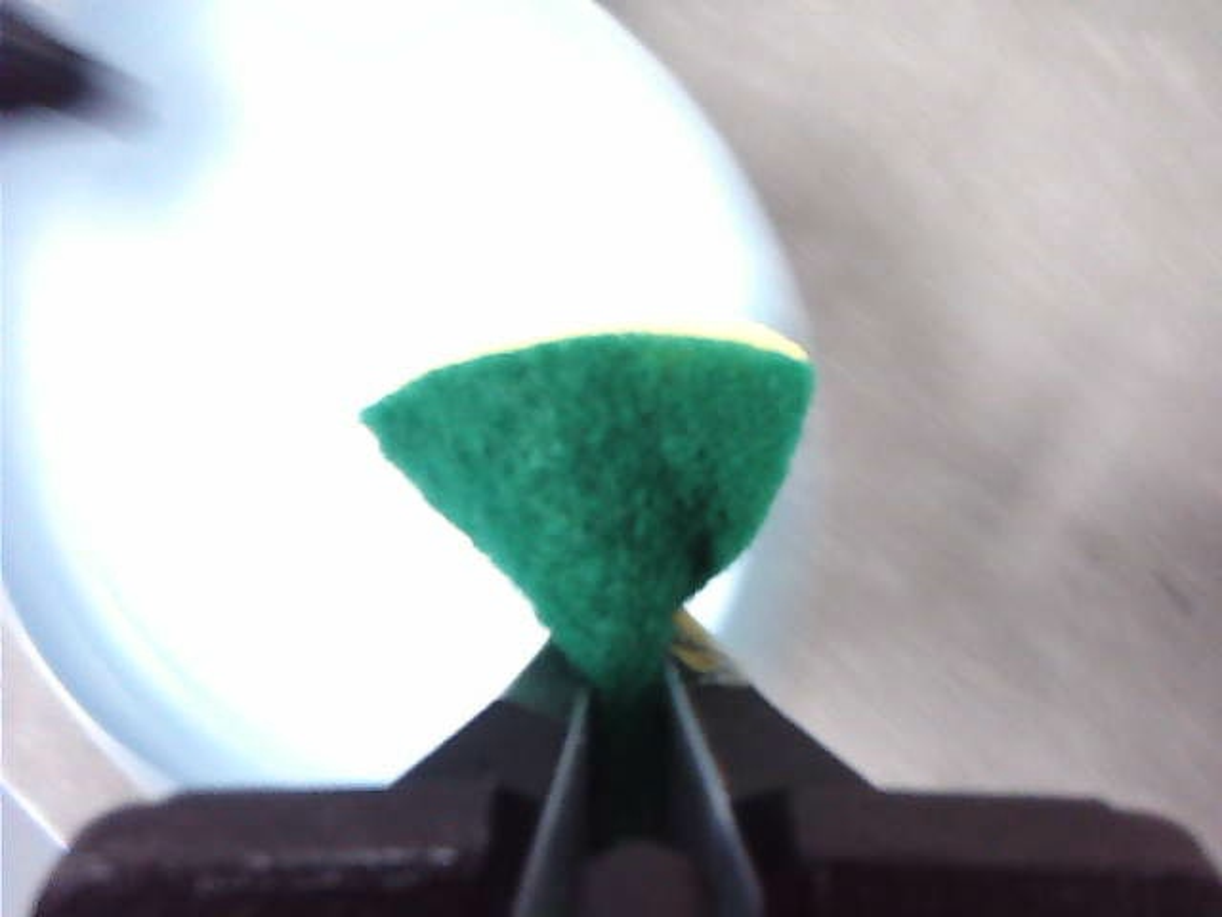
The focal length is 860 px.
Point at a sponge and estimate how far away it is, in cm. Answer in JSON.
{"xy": [613, 463], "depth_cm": 10.2}
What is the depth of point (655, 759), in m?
0.103
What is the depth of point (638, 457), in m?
0.103
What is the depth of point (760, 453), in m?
0.113
